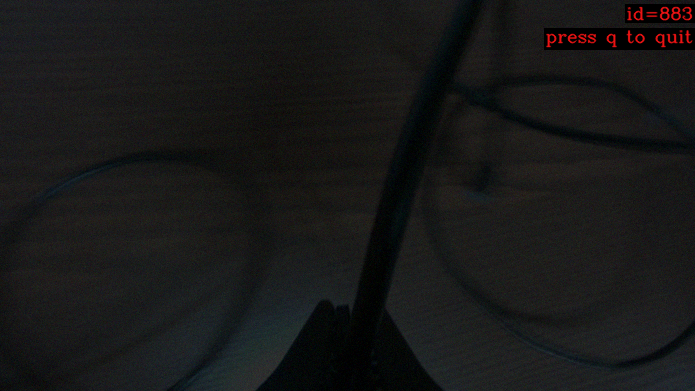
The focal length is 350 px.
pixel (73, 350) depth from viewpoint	19.1 cm
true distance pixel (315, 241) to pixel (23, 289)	16.1 cm
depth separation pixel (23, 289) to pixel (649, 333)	6.9 cm
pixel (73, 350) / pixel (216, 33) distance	20.3 cm
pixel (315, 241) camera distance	22.2 cm
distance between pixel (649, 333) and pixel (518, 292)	11.3 cm
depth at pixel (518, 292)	24.4 cm
